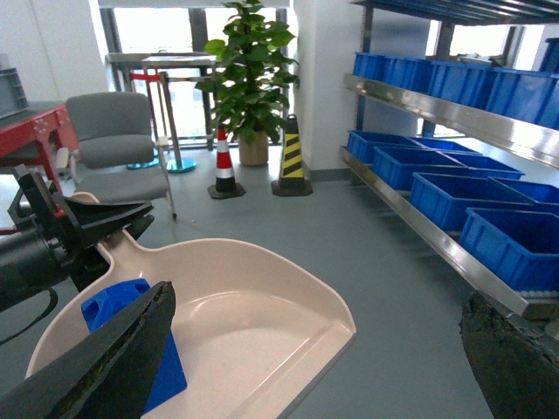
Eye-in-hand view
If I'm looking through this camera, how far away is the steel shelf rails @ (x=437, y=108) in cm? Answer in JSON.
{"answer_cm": 150.5}
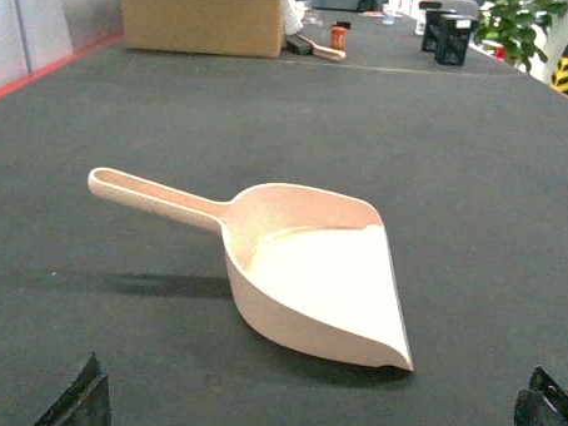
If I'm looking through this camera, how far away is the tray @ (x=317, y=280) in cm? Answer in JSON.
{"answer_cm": 47.4}
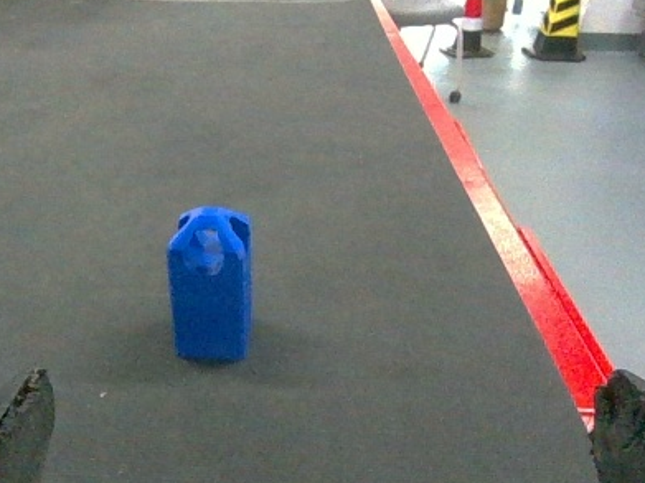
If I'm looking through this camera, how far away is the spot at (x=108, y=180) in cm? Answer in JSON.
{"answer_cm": 64.7}
